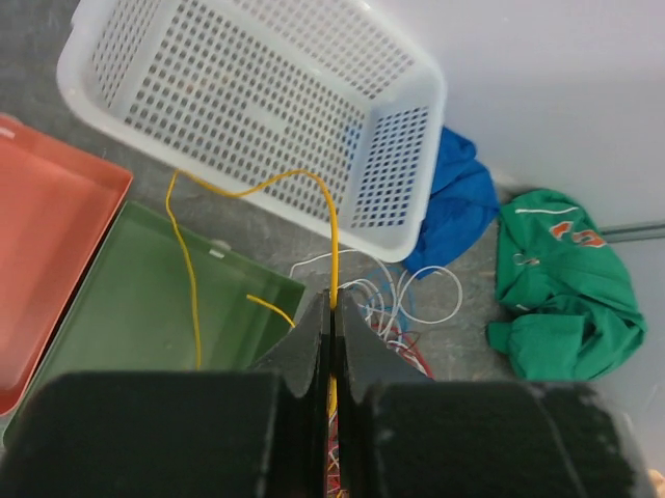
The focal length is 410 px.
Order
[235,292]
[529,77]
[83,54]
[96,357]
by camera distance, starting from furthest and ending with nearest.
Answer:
[529,77], [235,292], [96,357], [83,54]

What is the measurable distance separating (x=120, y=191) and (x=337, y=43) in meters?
0.30

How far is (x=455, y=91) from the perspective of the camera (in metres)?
0.56

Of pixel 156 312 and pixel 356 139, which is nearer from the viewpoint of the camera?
pixel 156 312

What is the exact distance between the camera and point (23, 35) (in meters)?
0.35

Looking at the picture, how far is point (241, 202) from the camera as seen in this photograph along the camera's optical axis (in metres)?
0.45

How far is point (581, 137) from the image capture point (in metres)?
0.59

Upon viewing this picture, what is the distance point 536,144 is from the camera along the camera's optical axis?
24.71 inches

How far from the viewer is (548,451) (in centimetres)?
3.1

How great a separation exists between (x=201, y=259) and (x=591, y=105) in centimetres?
52.1

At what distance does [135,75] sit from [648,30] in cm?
51.4

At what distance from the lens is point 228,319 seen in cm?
42.7

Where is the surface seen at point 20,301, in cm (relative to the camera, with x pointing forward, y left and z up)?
(33.0, 26.1, -4.2)

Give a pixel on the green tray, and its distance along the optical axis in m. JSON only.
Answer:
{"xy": [135, 300], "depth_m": 0.378}

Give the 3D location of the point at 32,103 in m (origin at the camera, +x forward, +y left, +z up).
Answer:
(0.348, 0.264, 0.128)

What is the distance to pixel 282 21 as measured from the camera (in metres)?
0.46

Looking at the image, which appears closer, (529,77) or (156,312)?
(156,312)

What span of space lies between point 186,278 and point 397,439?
40.7 centimetres
